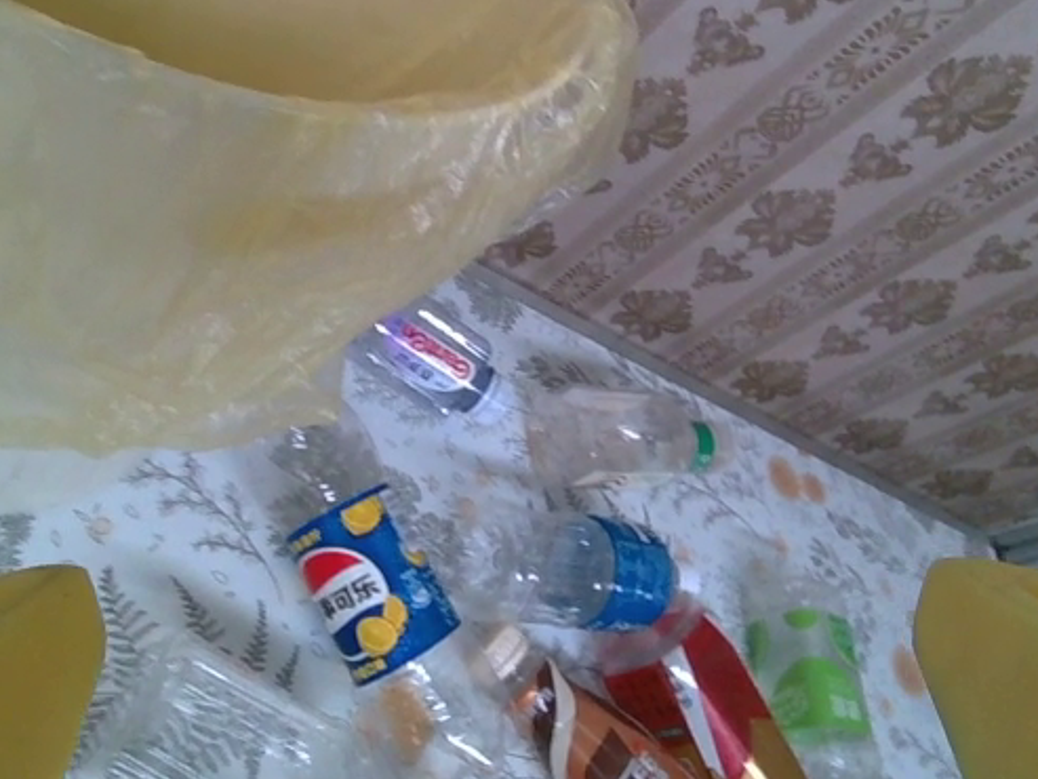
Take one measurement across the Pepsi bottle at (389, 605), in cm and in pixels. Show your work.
True size ≈ 5.3 cm
Edge pixels: (330, 629), (439, 586)
Size in the image = √((439 − 330)² + (629 − 586)²) = 117 px
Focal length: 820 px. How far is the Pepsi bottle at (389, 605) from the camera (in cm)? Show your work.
Depth = focal length × true size / size in the image = 820 × 5.3 / 117 = 37.1 cm
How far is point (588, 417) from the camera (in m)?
0.52
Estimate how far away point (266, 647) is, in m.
0.39
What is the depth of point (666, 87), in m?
0.50
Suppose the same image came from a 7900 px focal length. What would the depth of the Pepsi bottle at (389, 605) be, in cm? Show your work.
Depth = focal length × true size / size in the image = 7900 × 5.3 / 117 = 357.9 cm
